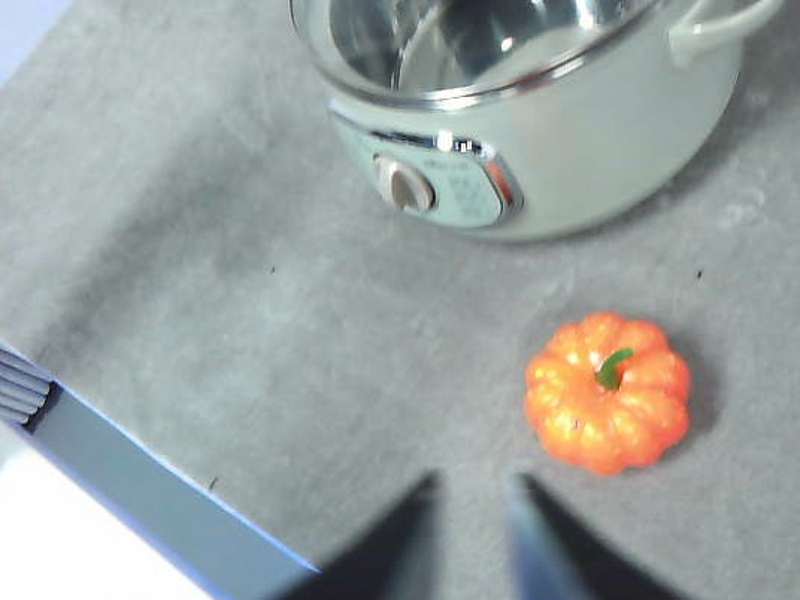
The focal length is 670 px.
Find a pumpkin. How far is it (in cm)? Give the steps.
Location: (608, 391)
Endpoints: (524, 393), (690, 393)
Span in pixels = 690 - 524 = 166 px
Physical span ~ 8.2 cm
Distance from the camera = focal length * physical span / span in pixels = 670 * 8.2 / 166 = 33.1 cm
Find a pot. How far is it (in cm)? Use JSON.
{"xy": [585, 135], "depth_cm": 33.3}
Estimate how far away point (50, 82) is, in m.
0.706
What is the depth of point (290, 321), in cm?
47.7
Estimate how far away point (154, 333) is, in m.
0.514
